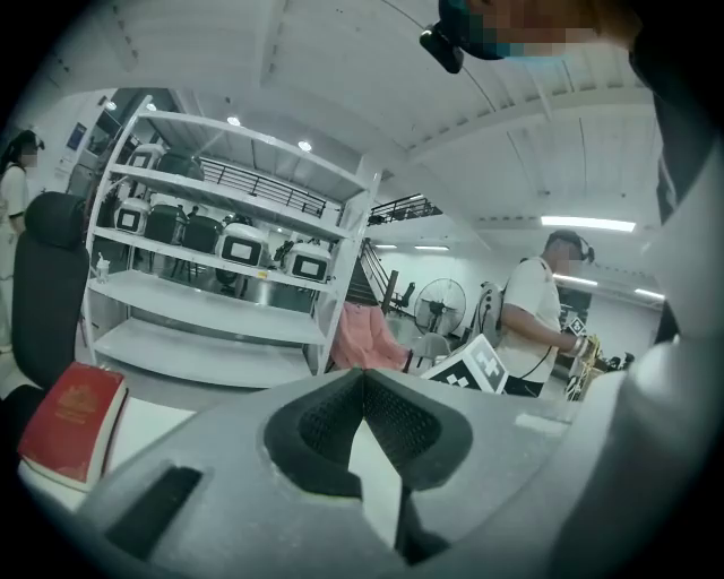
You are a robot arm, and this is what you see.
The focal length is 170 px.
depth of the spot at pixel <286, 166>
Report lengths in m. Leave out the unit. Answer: 1.19
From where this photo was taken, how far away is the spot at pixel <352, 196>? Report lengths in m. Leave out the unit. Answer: 1.52
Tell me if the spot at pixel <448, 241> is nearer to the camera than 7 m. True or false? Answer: True.
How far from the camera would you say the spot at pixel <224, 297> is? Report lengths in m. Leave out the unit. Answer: 1.34
